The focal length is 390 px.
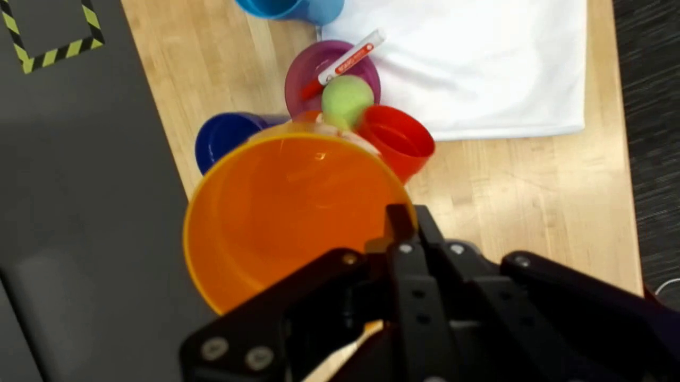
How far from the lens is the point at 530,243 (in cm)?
51.7

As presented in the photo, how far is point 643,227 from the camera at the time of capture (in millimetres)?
1396

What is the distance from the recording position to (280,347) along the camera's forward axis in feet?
0.284

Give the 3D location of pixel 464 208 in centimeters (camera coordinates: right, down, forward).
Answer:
(16.6, 2.3, 52.4)

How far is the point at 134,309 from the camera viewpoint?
6.062 ft

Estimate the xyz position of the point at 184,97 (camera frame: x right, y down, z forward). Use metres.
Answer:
(-0.224, -0.134, 0.560)

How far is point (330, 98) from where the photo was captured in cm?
46.5

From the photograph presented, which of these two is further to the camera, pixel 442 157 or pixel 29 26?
pixel 29 26

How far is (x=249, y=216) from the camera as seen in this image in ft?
0.664

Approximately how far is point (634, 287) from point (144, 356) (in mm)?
2061

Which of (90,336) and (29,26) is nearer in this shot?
(29,26)

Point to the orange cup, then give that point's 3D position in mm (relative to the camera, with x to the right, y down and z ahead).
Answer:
(287, 207), at (-30, 9, 218)

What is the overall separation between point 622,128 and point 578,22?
13.5cm

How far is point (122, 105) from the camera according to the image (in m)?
1.599

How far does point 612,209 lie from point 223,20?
1.822 feet

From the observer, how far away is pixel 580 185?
1.590ft

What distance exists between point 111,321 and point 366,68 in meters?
1.989

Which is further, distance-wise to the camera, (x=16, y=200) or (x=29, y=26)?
(x=16, y=200)
